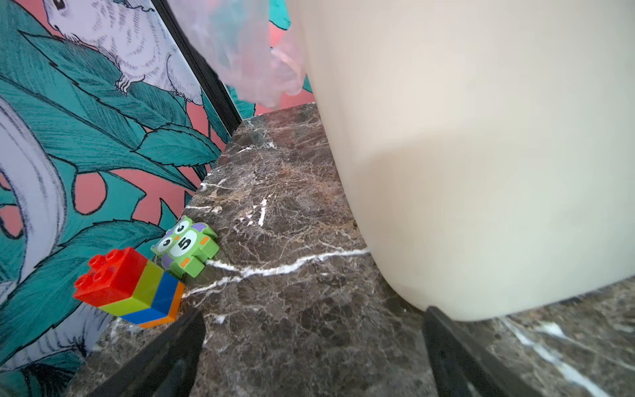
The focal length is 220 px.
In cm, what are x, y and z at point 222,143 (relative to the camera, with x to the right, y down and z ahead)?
(-19.7, -10.1, 49.7)

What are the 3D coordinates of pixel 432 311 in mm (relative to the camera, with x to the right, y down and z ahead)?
(48, 44, 88)

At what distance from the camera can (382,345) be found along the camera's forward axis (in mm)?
143

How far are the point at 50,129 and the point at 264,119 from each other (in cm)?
28.1

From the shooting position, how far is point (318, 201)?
24.6 cm

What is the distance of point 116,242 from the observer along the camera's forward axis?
287 mm

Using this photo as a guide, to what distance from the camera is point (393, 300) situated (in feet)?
0.52

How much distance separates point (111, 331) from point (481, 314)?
12.11 inches

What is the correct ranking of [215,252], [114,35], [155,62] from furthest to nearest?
[155,62] → [114,35] → [215,252]

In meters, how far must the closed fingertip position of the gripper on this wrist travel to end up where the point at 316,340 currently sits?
0.08

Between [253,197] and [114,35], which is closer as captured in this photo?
[253,197]

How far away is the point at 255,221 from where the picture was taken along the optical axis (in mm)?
256

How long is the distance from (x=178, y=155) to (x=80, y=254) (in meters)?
0.19

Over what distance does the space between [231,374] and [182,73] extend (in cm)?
44.7

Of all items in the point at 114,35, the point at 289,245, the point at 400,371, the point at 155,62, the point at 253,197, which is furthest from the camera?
the point at 155,62

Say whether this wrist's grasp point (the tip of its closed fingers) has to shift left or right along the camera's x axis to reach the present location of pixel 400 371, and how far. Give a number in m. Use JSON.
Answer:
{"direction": "right", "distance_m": 0.054}

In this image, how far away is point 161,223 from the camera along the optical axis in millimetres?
347

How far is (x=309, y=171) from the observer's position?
287mm

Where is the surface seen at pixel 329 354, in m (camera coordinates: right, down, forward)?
(0.012, 0.101, 0.148)

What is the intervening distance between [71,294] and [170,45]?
1.232 feet

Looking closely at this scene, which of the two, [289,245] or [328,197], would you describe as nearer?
[289,245]

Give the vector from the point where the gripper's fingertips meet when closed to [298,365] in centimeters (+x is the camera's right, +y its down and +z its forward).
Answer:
(-0.8, 5.8, 5.5)

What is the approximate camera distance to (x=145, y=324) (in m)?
0.20

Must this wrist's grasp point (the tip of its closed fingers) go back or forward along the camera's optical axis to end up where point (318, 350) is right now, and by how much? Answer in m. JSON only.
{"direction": "forward", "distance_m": 0.058}

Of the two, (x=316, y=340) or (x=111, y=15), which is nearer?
(x=316, y=340)

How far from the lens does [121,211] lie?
0.29 metres

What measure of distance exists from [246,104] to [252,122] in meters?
0.08
